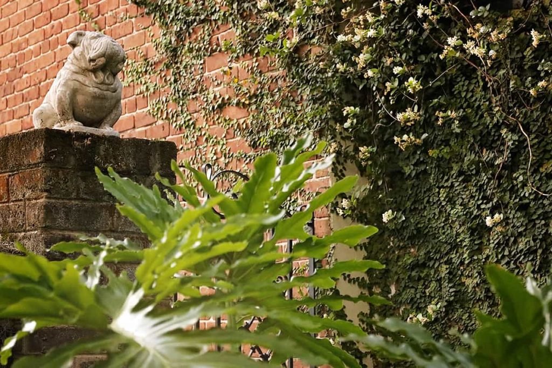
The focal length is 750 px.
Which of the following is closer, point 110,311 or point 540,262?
point 110,311

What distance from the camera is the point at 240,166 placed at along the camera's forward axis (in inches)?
174

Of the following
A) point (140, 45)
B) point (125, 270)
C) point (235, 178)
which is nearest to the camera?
point (125, 270)

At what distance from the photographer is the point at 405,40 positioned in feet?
12.0

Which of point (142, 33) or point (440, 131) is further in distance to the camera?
point (142, 33)

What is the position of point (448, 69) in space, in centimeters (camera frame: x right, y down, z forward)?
(80, -54, 349)

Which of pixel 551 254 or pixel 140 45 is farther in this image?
pixel 140 45

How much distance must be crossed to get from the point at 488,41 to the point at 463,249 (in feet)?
3.12

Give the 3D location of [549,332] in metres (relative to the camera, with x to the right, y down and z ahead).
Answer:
(0.36, 0.19, 0.98)

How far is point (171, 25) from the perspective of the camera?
4965mm

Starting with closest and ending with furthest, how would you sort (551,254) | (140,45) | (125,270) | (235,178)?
(125,270) < (551,254) < (235,178) < (140,45)

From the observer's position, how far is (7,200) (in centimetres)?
260

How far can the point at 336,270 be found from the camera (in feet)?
5.03

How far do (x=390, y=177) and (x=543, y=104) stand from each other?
2.81 ft

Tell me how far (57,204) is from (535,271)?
6.53ft

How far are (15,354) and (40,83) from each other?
4.19 metres

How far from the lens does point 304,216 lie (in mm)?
1506

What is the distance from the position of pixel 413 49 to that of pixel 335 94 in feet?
1.57

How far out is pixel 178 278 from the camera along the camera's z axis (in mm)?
1142

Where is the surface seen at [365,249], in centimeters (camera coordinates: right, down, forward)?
(45, 33, 377)

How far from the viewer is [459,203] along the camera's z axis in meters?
3.46

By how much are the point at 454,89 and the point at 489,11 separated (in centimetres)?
39

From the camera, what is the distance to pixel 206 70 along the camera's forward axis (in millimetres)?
4738
